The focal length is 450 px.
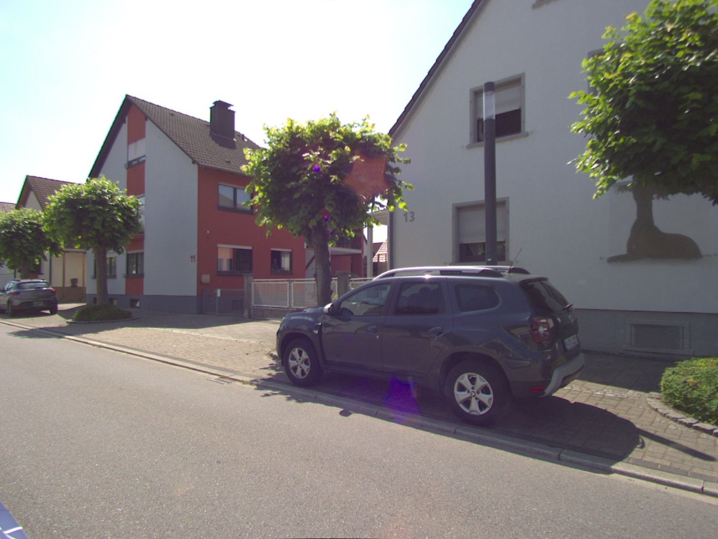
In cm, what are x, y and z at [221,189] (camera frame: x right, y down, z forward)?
(-613, -347, 1964)

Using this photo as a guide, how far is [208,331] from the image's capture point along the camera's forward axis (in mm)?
12468

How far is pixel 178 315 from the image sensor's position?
1793 centimetres

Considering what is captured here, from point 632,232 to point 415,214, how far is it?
4.74m

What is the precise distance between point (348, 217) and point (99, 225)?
35.6ft

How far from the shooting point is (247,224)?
20.2 metres

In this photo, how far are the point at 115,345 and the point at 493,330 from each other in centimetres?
920

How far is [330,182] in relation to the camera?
8224mm

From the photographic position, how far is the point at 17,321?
16177 mm

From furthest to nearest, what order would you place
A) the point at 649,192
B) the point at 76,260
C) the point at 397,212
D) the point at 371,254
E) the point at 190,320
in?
the point at 76,260
the point at 190,320
the point at 371,254
the point at 397,212
the point at 649,192

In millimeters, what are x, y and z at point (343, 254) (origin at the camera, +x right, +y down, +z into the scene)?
(-1069, -994, 30726)

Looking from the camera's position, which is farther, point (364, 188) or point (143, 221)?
point (143, 221)

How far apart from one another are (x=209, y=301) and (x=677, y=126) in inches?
661

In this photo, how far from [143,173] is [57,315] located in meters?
7.46

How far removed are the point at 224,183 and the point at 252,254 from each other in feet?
11.0

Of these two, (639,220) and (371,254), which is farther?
(371,254)

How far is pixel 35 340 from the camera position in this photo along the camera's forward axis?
10874mm

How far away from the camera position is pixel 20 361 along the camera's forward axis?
25.8 feet

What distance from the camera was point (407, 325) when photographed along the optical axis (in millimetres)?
5366

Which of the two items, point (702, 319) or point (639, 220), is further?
point (639, 220)

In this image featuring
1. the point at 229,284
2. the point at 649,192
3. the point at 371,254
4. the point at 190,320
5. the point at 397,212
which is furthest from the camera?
the point at 229,284

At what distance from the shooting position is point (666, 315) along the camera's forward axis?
845 centimetres

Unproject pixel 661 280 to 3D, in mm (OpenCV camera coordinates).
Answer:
(5451, 184, 8465)
